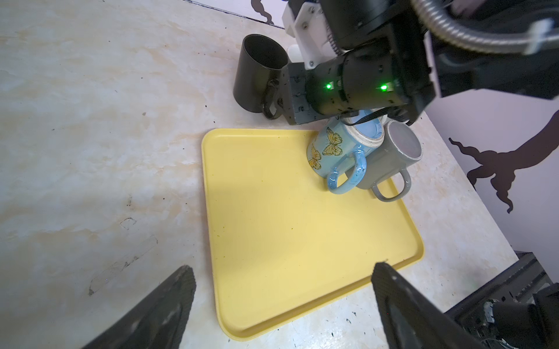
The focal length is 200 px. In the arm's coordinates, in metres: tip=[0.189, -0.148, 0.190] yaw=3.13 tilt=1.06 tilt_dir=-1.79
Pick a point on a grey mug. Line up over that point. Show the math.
Grey mug: pixel (390, 154)
Where the gripper would land: (230, 289)
Error right in the picture ~ 0.218 m
Error up in the picture ~ 0.173 m
Picture right, in the arm's axes = (cos(yaw), sin(yaw)) = (cos(3.13), sin(3.13)) = (-1.000, 0.012)
Picture up, in the arm's axes = (-sin(yaw), cos(yaw)) = (-0.012, -1.000)
Move = error right * picture right + error up * picture up = 0.218 * (-1.000, 0.012) + 0.173 * (-0.012, -1.000) = (-0.220, -0.170) m
New position = tip + move = (0.189, -0.148) + (-0.220, -0.170) = (-0.031, -0.318) m
Length of the move = sqrt((-0.220)**2 + (-0.170)**2) = 0.278 m
Lined up before the move (within 0.02 m)? 0.278 >= 0.02, so no
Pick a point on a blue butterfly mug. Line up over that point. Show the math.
Blue butterfly mug: pixel (330, 151)
Where the gripper would land: (230, 289)
Error right in the picture ~ 0.130 m
Error up in the picture ~ 0.183 m
Picture right, in the arm's axes = (cos(yaw), sin(yaw)) = (cos(3.13), sin(3.13)) = (-1.000, 0.012)
Picture up, in the arm's axes = (-sin(yaw), cos(yaw)) = (-0.012, -1.000)
Move = error right * picture right + error up * picture up = 0.130 * (-1.000, 0.012) + 0.183 * (-0.012, -1.000) = (-0.132, -0.181) m
New position = tip + move = (0.189, -0.148) + (-0.132, -0.181) = (0.057, -0.329) m
Length of the move = sqrt((-0.132)**2 + (-0.181)**2) = 0.224 m
Lined up before the move (within 0.02 m)? 0.224 >= 0.02, so no
